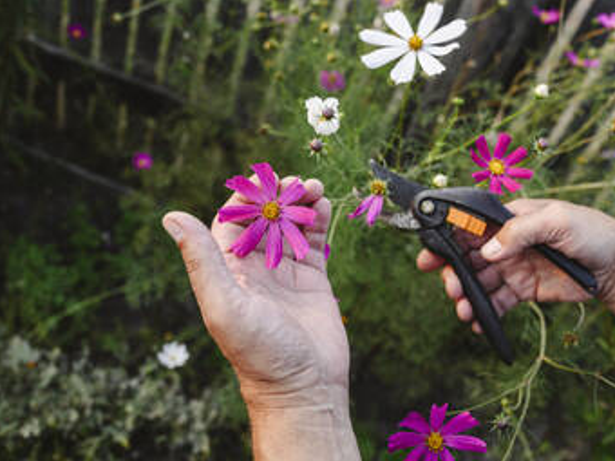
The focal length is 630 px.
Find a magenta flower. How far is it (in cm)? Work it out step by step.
Location: (268, 216)
Opposite edges: (252, 165), (297, 259)
Size in the image = sqrt((297 - 252)^2 + (259 - 165)^2) = 104 px
Physical size: about 6.9 cm
Depth = focal length * physical size / size in the image = 630 * 6.9 / 104 = 41.8 cm
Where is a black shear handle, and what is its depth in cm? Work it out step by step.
Location: (471, 290)
Opposite edges: (431, 228), (512, 360)
Size in the image = sqrt((512 - 431)^2 + (360 - 228)^2) = 155 px
Physical size: about 12.6 cm
Depth = focal length * physical size / size in the image = 630 * 12.6 / 155 = 51.2 cm
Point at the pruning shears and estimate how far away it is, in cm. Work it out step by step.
Location: (473, 221)
Opposite edges: (369, 161), (594, 293)
Size in the image = sqrt((594 - 369)^2 + (293 - 161)^2) = 261 px
Physical size: about 20.2 cm
Depth = focal length * physical size / size in the image = 630 * 20.2 / 261 = 48.8 cm
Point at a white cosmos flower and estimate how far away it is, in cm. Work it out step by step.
Location: (413, 44)
Opposite edges: (360, 58), (465, 28)
Size in the image = sqrt((465 - 360)^2 + (58 - 28)^2) = 109 px
Physical size: about 7.7 cm
Depth = focal length * physical size / size in the image = 630 * 7.7 / 109 = 44.5 cm
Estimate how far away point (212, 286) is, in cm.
38.0
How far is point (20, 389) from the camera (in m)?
0.72
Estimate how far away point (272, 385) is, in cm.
41.1
